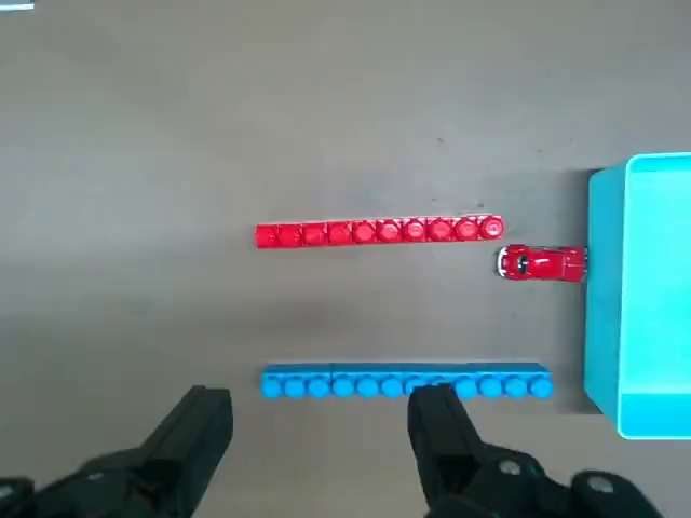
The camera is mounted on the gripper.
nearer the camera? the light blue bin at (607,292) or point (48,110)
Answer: The light blue bin at (607,292).
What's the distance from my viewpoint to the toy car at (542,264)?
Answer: 532mm.
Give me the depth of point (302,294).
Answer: 582mm.
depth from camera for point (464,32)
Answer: 531mm.
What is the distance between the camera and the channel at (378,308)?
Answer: 577mm.
